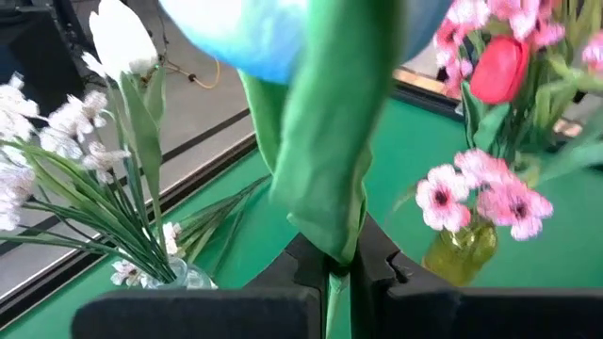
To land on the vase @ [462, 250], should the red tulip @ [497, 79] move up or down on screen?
Down.
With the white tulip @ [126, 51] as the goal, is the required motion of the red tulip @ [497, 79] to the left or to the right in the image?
Left.
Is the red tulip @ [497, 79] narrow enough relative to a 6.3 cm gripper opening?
Yes.
